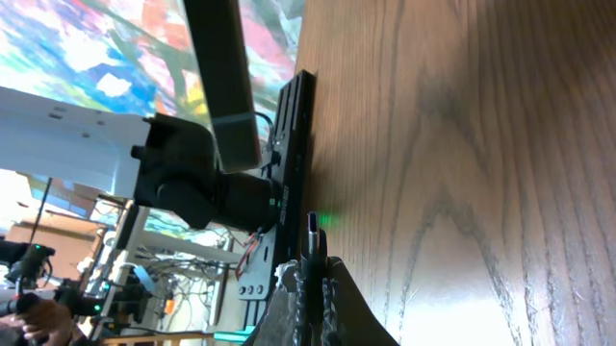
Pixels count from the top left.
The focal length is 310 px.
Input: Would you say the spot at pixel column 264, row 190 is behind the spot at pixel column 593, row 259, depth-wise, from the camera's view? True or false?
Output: True.
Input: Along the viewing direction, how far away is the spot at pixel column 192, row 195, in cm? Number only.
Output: 29.1
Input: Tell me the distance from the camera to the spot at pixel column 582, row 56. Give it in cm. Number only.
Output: 17.4
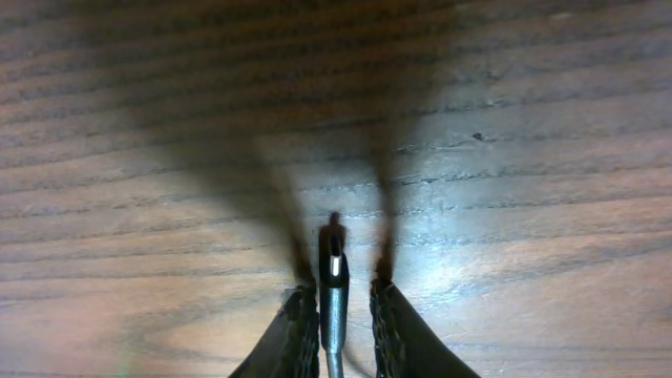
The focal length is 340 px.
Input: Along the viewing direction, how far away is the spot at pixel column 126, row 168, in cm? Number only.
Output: 6.5
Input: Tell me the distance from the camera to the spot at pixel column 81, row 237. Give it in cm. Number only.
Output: 8.1
